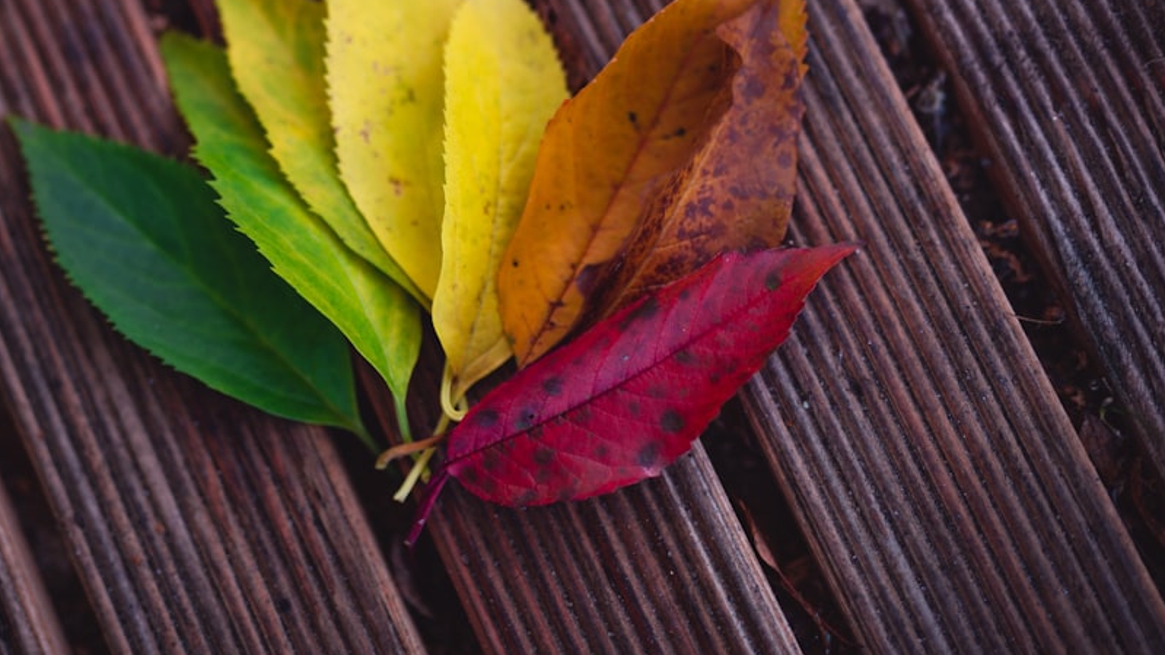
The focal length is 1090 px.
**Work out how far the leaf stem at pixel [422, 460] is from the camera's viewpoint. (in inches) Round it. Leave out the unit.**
10

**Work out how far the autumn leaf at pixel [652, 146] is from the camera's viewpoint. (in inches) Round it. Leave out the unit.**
10

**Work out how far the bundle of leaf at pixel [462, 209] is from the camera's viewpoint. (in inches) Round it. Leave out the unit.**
10

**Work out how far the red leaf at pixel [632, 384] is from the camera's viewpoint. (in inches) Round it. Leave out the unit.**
10

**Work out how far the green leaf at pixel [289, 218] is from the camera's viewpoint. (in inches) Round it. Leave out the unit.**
10

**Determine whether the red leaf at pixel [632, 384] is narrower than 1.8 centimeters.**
no

